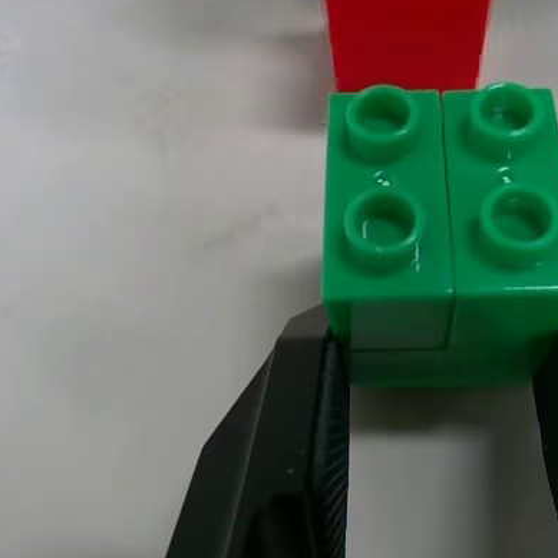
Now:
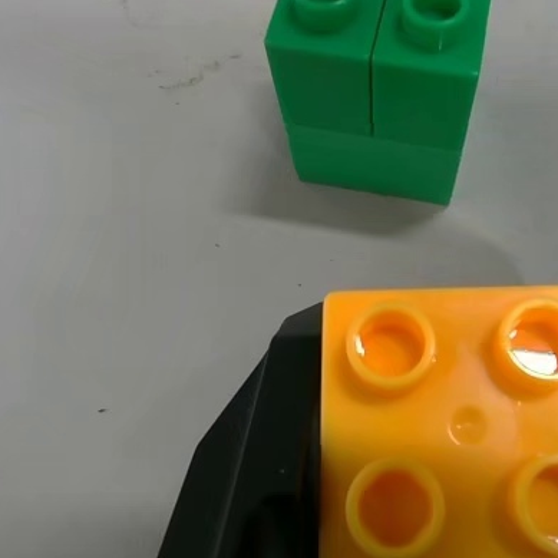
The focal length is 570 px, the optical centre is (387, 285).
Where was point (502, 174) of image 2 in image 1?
out of view
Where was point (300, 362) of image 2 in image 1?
on the gripper
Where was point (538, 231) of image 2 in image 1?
out of view
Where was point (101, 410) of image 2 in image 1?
out of view
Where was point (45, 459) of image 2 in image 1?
out of view
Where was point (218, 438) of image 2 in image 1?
on the gripper
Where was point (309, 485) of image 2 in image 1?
on the gripper
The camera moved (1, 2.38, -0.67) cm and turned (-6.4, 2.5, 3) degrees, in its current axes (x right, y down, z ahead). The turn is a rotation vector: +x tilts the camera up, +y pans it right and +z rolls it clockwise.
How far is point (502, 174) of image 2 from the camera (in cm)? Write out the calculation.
In image 1: out of view, so can't triangulate
Depth by eye ~ 11.3 cm
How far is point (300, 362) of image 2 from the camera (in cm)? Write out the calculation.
In image 1: it moves with the camera, so can't triangulate
Depth by eye ~ 7.8 cm
